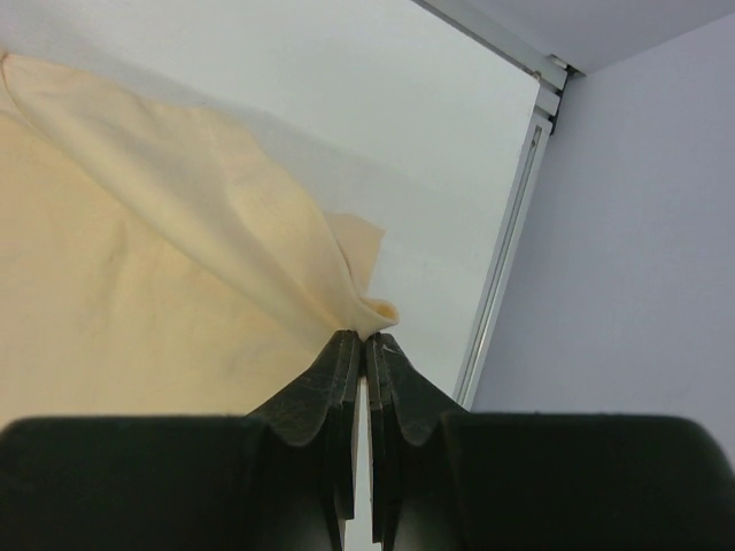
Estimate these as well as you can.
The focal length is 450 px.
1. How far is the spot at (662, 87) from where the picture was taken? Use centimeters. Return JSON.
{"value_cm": 38.6}
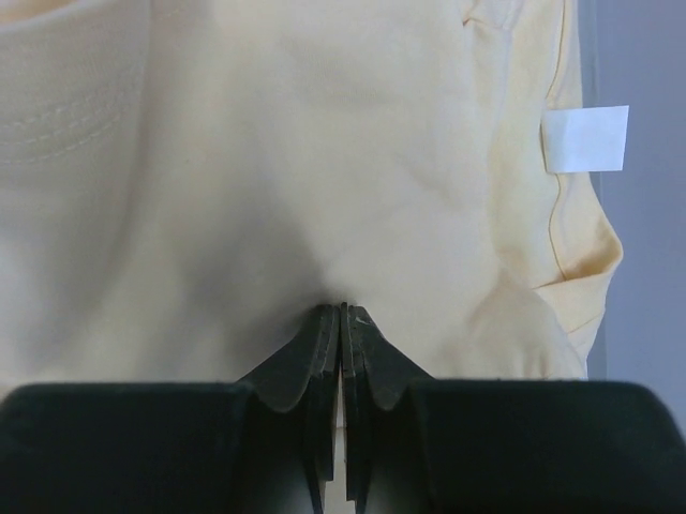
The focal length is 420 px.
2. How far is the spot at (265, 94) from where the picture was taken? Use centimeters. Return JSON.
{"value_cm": 12.0}
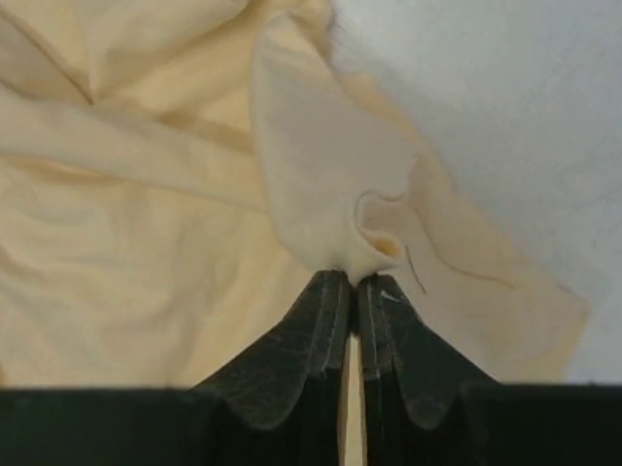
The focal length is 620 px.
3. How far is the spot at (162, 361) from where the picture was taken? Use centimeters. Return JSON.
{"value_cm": 38.3}
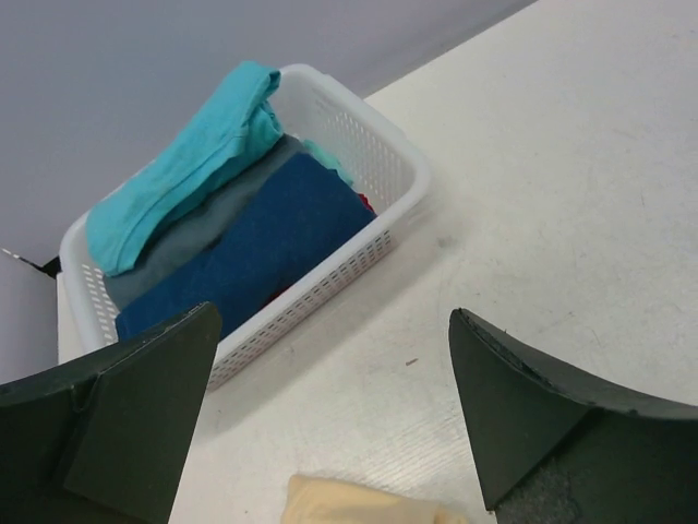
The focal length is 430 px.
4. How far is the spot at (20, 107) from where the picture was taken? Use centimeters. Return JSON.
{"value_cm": 46.3}
